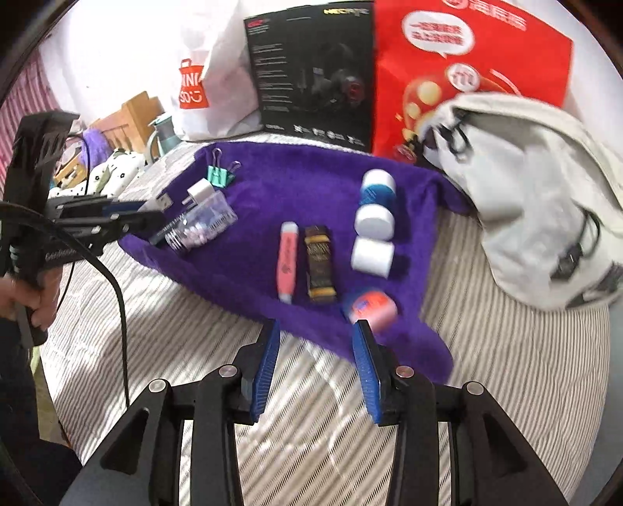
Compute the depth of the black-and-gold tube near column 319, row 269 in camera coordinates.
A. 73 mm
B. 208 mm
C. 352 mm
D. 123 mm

B.

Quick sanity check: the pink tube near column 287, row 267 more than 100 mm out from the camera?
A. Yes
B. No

A.

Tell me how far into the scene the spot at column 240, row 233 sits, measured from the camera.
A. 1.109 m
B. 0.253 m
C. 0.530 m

B.

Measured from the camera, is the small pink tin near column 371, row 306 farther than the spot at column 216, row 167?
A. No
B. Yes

A.

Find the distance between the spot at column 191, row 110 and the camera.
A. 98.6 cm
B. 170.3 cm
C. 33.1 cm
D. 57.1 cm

C.

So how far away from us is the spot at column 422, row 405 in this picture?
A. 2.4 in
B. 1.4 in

A.

